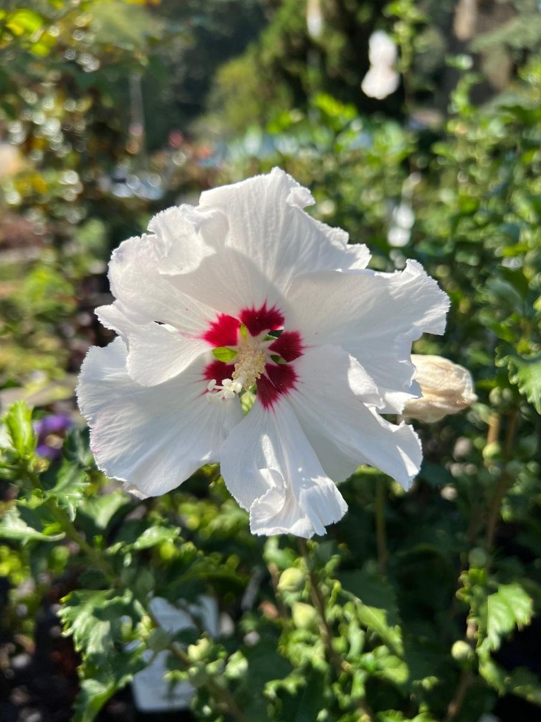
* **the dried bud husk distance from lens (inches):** 10.7
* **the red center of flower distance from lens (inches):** 10.9
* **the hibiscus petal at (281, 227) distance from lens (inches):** 9.7
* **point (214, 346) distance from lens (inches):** 10.8
